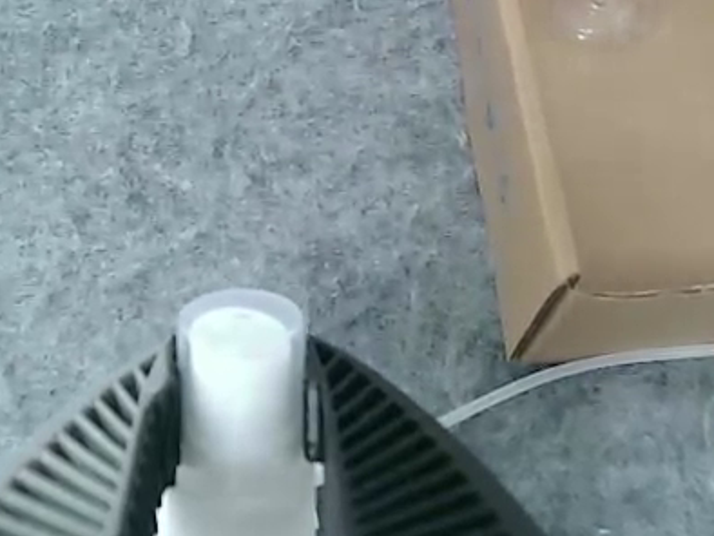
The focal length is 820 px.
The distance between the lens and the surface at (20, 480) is 10 cm.
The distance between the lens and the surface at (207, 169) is 29 cm.
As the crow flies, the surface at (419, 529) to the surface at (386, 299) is 18 cm.
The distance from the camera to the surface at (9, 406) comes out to 25 cm.
